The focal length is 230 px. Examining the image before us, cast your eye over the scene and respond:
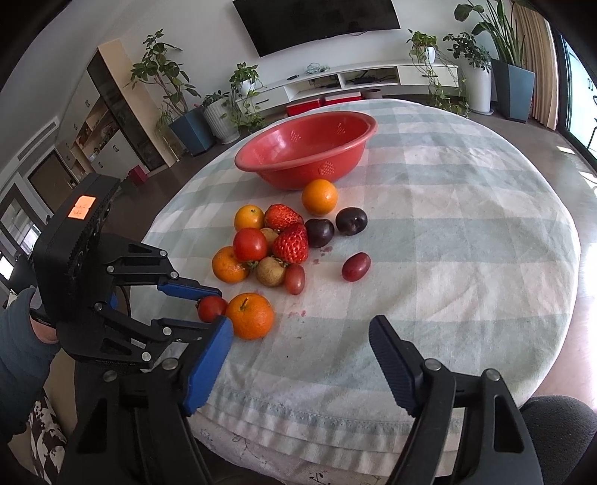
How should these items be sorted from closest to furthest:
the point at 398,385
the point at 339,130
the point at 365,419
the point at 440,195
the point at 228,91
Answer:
the point at 398,385, the point at 365,419, the point at 440,195, the point at 339,130, the point at 228,91

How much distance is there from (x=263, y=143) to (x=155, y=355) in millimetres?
324

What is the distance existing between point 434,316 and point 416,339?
0.88 inches

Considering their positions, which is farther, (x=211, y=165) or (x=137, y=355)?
(x=211, y=165)

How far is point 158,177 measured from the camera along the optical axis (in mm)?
2538

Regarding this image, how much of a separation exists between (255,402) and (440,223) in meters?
0.22

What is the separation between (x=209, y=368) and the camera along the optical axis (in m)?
0.08

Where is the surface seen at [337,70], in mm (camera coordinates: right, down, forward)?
(320, -1580, 1410)

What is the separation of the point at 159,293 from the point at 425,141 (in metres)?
0.44

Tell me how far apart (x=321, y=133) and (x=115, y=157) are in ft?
13.15

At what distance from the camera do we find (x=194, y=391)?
0.212 ft

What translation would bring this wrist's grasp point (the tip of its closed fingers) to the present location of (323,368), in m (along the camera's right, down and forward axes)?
(0.015, 0.039, 0.017)

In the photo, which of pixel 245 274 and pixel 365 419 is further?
pixel 245 274

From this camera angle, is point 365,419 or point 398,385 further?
point 365,419

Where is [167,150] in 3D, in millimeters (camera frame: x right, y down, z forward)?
(-1784, -1465, 2464)

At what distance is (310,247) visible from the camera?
0.732 feet

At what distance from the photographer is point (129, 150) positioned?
7.955 ft

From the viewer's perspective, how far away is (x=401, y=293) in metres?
0.16

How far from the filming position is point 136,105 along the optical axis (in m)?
1.86

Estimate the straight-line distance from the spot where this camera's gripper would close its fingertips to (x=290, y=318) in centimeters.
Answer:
5.6

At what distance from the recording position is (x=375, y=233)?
0.21m

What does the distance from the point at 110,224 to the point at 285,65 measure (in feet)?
9.77

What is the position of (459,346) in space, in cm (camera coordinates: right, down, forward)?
(11.1, 6.0, 12.1)

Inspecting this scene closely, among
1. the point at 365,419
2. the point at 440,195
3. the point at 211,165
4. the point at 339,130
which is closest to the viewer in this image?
the point at 365,419

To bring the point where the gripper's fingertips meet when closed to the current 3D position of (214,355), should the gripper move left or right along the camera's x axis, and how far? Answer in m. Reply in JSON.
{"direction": "left", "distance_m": 0.038}

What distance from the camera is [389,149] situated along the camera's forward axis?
0.959 ft

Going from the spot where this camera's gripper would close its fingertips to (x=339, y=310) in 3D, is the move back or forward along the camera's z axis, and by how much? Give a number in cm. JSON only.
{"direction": "forward", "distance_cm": 4.5}
